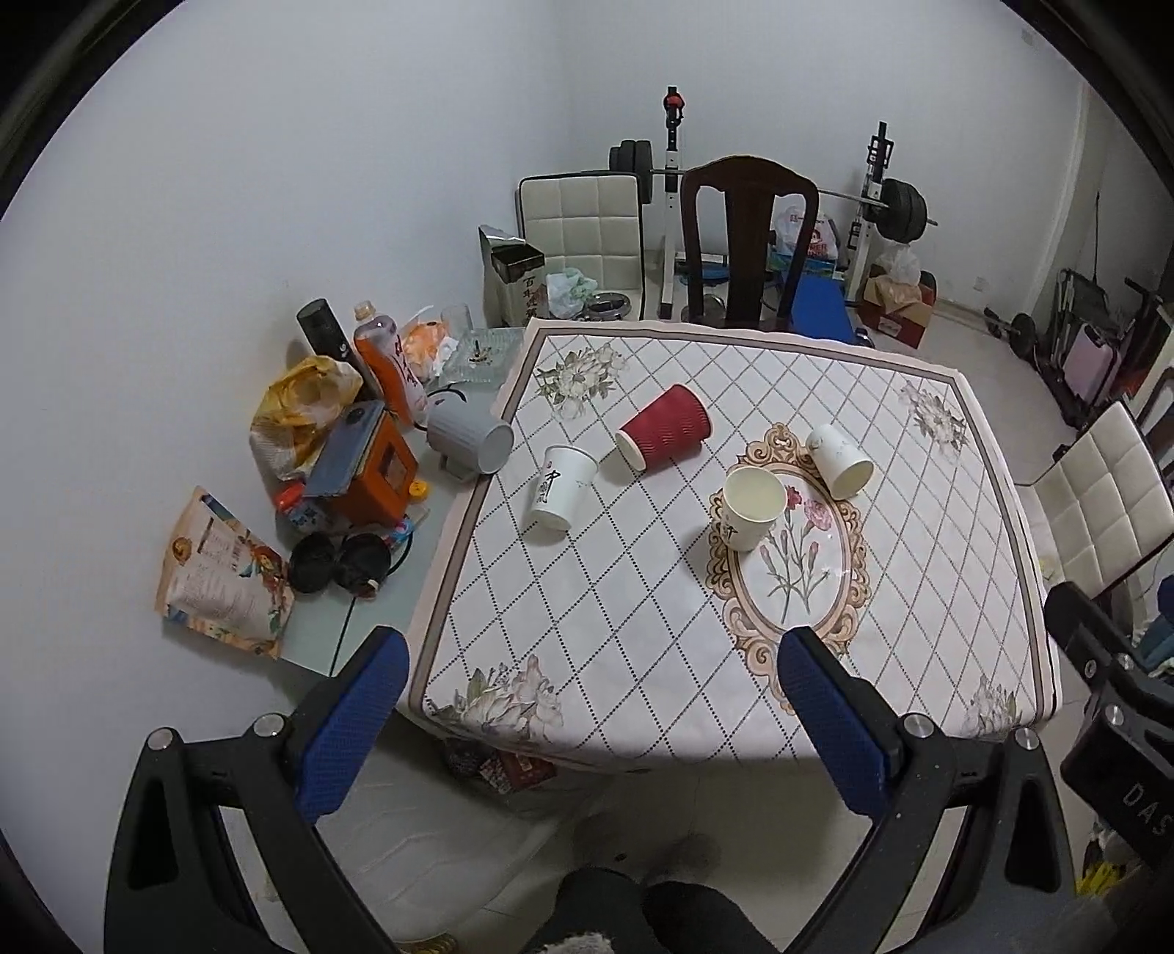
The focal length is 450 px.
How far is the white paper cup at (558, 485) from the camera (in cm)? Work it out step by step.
True span: about 5.4 cm
Opposite edges: (539, 477), (581, 496)
Span in the image = sqrt((581 - 539)^2 + (496 - 477)^2) = 46 px
Distance = focal length * true span / span in the image = 450 * 5.4 / 46 = 52.8 cm
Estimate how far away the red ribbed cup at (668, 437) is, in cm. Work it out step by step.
True span: about 7.6 cm
Opposite edges: (645, 408), (682, 454)
Span in the image = sqrt((682 - 645)^2 + (454 - 408)^2) = 59 px
Distance = focal length * true span / span in the image = 450 * 7.6 / 59 = 58.0 cm
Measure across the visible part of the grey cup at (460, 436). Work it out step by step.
True span: about 12.4 cm
Opposite edges: (427, 418), (505, 462)
Span in the image = sqrt((505 - 427)^2 + (462 - 418)^2) = 90 px
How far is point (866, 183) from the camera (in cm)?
141.7
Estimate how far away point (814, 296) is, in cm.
162.1
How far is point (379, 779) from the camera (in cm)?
50.4
